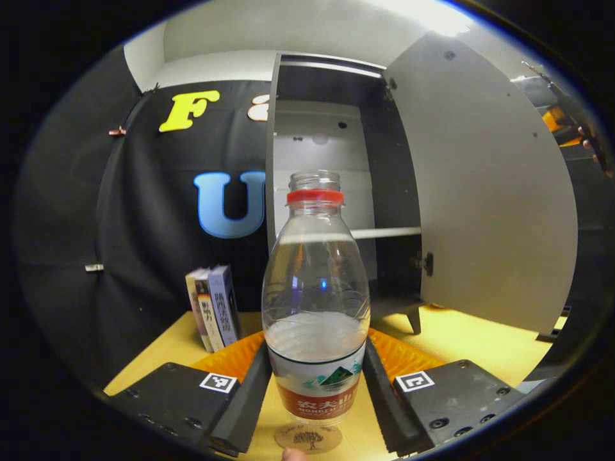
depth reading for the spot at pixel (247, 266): 29.9 inches
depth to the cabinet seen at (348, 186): 27.7 inches
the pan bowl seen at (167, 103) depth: no pan bowl in view
